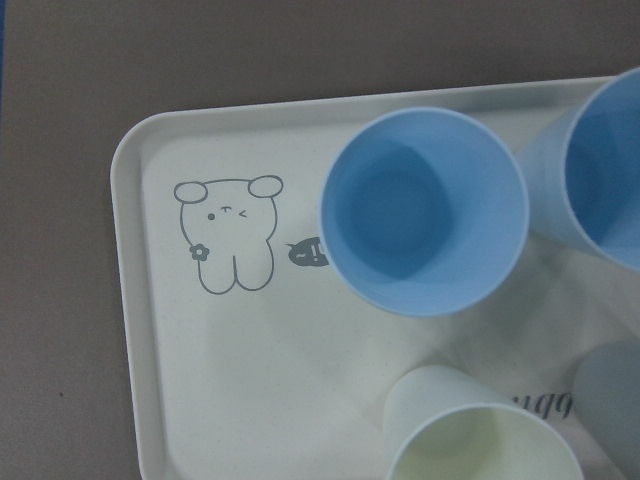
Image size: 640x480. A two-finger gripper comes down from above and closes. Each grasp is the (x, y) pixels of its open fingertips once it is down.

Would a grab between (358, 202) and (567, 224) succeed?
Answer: No

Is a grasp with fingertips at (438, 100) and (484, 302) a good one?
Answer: Yes

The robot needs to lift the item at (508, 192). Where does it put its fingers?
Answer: [[388, 109], [413, 320]]

